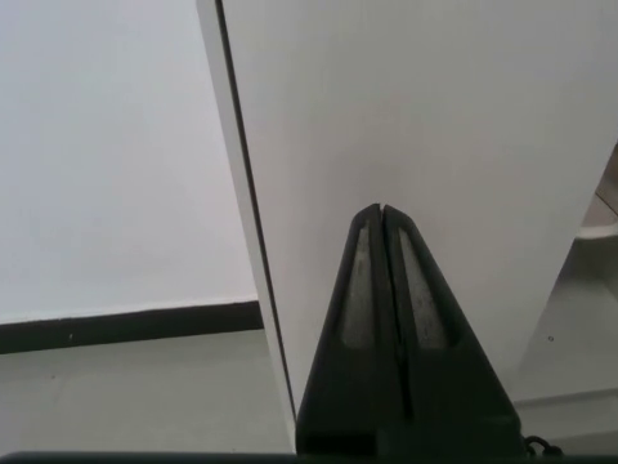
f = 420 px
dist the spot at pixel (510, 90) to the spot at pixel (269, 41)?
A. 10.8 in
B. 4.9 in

B

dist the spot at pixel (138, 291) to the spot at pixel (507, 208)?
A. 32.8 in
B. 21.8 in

B

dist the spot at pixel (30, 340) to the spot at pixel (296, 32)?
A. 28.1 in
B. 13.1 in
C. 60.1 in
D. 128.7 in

A

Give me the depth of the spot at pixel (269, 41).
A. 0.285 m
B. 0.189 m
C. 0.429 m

B

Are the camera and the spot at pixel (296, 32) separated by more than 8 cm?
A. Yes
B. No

A

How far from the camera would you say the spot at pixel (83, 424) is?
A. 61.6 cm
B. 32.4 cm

A

